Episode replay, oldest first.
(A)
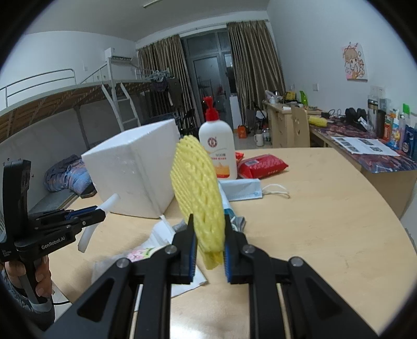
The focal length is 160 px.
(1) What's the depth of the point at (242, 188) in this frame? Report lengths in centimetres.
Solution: ~30.6 centimetres
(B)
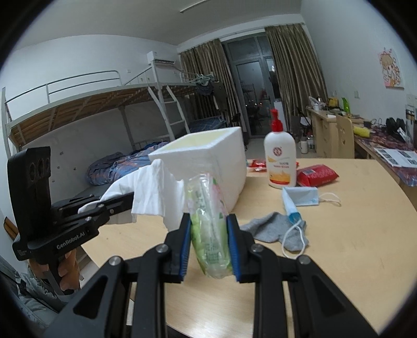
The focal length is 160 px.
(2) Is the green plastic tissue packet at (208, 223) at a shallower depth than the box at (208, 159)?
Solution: yep
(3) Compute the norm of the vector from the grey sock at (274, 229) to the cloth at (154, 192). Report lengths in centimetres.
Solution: ~21.4 centimetres
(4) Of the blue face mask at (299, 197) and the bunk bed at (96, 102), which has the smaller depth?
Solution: the blue face mask
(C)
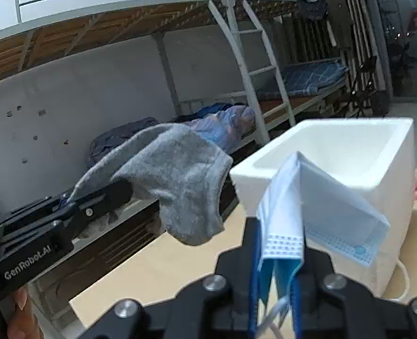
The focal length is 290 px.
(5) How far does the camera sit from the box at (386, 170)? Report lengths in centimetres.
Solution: ~21.8 centimetres
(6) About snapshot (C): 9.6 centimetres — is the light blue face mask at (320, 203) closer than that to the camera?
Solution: nope
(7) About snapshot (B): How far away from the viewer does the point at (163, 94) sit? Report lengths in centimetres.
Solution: ~237.7 centimetres
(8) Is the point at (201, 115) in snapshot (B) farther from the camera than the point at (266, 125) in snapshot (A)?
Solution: yep
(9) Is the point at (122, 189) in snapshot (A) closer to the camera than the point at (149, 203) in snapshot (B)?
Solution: nope
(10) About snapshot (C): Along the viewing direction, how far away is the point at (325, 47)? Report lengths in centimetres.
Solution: ~344.4 centimetres
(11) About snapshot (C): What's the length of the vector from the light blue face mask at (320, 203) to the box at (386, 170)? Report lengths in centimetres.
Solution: ~11.8 centimetres
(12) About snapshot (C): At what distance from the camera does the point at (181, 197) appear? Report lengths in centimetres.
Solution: ~20.9 centimetres
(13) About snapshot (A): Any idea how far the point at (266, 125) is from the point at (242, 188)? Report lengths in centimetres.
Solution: ~282.6 centimetres
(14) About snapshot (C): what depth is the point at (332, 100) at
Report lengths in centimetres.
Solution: ~319.1 centimetres
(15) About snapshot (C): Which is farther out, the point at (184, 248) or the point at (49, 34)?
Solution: the point at (49, 34)
